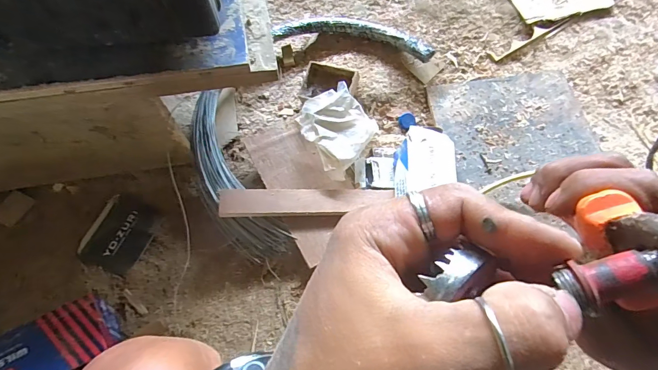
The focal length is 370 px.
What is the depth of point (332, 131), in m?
0.612
